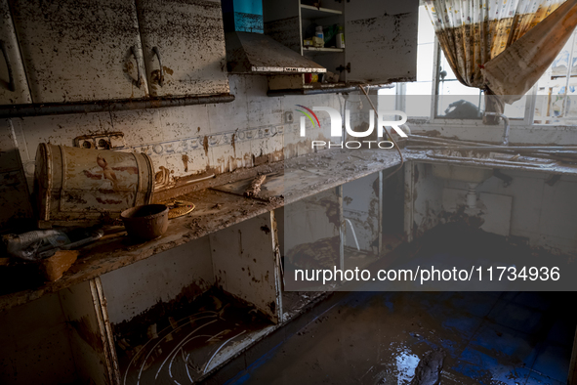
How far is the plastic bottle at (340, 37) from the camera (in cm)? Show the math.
Endpoints: (339, 25), (340, 48)
Physical size ≈ 18.6 cm
Apparent size = √((340 - 339)² + (48 - 25)²) = 23 px
Focal length ≈ 350 px
Distance = focal length × physical size / apparent size = 350 × 18.6 / 23 = 283.0 cm
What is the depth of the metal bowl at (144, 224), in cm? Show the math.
Endpoints: (120, 217), (168, 217)
Physical size ≈ 20.3 cm
Apparent size = 168 - 120 = 48 px
Distance = focal length × physical size / apparent size = 350 × 20.3 / 48 = 148.0 cm
